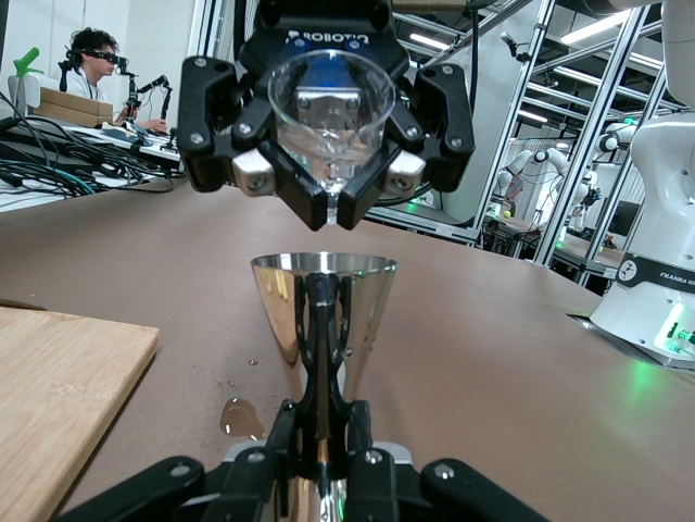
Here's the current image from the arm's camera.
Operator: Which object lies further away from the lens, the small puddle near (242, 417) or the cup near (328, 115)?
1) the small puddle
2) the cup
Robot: 1) the small puddle
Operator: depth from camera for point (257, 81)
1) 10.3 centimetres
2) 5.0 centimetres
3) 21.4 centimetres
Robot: 3) 21.4 centimetres
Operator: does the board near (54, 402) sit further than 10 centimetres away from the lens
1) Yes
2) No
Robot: 1) Yes
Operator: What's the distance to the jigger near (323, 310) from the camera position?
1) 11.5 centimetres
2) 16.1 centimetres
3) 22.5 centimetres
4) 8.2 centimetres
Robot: 1) 11.5 centimetres
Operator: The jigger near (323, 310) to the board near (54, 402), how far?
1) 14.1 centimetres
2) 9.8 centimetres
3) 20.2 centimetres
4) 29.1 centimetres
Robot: 3) 20.2 centimetres
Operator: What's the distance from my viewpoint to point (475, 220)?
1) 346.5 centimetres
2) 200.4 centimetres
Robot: 2) 200.4 centimetres
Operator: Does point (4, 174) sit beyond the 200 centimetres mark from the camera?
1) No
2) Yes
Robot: 1) No
